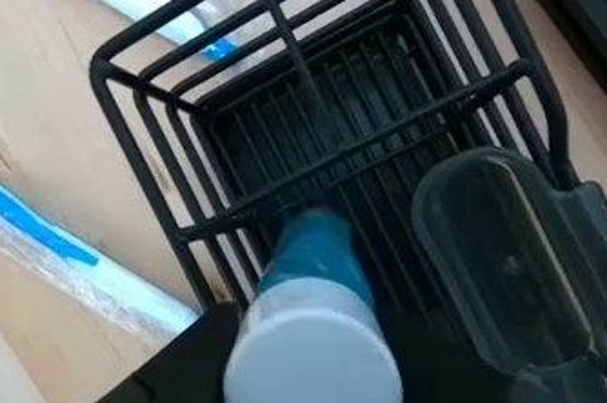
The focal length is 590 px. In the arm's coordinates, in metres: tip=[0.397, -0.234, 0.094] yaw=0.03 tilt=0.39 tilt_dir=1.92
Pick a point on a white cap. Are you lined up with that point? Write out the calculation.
White cap: at (311, 360)
Where the gripper would land: (302, 326)
Error right in the image ≈ 0.002 m
Error up in the image ≈ 0.002 m
Image right, in the arm's axes = (cos(yaw), sin(yaw)) = (cos(0.03), sin(0.03)) = (1.000, 0.030)
Image up, in the arm's axes = (-sin(yaw), cos(yaw)) = (-0.030, 1.000)
Move = error right * image right + error up * image up = 0.002 * (1.000, 0.030) + 0.002 * (-0.030, 1.000) = (0.002, 0.002) m
Goal = tip + move = (0.397, -0.234) + (0.002, 0.002) = (0.399, -0.232) m
Distance to move = sqrt(0.002^2 + 0.002^2) = 0.003 m
Lined up (within 0.02 m)? 0.003 < 0.02, so yes
